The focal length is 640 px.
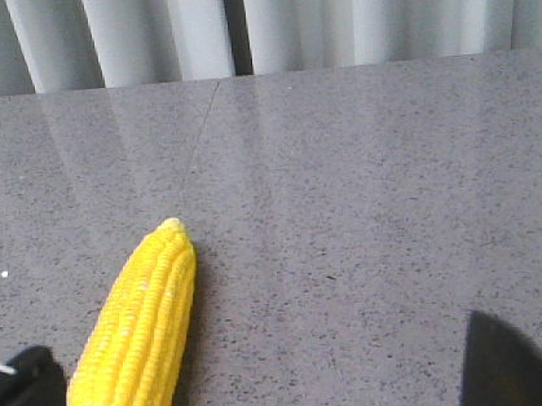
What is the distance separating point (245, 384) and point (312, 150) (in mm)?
261

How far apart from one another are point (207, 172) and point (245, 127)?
0.276 feet

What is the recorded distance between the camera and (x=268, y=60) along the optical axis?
72.1 centimetres

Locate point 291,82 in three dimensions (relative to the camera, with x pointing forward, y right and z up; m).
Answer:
(0.686, 0.022, 0.130)

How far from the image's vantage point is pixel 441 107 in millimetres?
589

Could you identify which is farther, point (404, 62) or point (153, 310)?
point (404, 62)

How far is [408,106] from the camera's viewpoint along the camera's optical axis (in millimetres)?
601

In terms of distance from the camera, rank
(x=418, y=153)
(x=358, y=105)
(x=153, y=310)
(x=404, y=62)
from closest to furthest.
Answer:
(x=153, y=310) < (x=418, y=153) < (x=358, y=105) < (x=404, y=62)

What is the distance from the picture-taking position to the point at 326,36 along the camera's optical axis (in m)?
0.707

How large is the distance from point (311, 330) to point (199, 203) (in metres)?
0.171

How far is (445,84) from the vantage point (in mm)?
633

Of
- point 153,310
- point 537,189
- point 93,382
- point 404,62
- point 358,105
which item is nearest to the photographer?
point 93,382

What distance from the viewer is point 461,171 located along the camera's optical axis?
0.493 meters

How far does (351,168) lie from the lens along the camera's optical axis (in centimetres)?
51.7

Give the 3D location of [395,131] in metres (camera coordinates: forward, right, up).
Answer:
(0.564, 0.109, 0.063)

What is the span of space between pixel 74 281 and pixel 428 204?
0.836 ft

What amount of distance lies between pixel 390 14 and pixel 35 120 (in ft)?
1.289

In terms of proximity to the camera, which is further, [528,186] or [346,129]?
[346,129]

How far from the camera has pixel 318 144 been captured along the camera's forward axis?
560 millimetres

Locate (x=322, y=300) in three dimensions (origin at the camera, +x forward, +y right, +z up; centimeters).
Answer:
(38.9, 3.2, -6.0)

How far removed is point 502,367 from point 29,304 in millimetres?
373

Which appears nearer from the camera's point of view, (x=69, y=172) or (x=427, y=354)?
(x=427, y=354)

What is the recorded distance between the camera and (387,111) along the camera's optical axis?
598 mm
